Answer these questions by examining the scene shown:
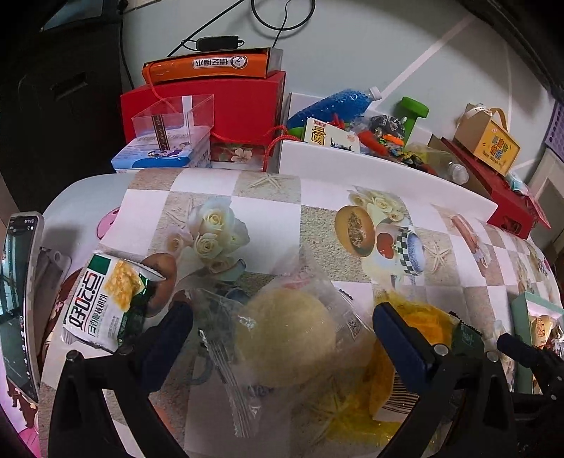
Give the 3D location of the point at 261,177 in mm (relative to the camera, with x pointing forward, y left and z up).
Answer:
(208, 19, 65)

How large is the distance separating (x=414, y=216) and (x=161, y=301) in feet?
0.844

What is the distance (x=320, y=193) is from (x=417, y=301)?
0.135m

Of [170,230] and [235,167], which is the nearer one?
[170,230]

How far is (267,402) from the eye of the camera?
103 millimetres

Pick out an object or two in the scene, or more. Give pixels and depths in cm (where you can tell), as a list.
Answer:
- clear wrapper (285, 334)
- phone (17, 299)
- yellow packet (423, 321): 10.9 cm
- white-and-green cracker packet (102, 302): 9.8 cm

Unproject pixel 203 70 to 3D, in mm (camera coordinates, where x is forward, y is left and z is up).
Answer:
(254, 127, 281)

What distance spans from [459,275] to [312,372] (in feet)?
0.630

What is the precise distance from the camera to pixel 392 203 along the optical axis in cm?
21.6

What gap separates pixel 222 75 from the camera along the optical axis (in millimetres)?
263

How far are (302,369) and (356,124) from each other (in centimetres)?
46.2

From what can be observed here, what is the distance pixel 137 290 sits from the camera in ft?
0.375

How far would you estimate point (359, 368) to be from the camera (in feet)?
0.380

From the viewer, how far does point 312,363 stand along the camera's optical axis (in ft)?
0.380

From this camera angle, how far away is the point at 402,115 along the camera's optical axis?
41.3 centimetres

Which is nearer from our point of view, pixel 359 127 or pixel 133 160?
pixel 133 160

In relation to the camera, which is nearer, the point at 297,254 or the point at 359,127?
the point at 297,254

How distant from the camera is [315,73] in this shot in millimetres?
390
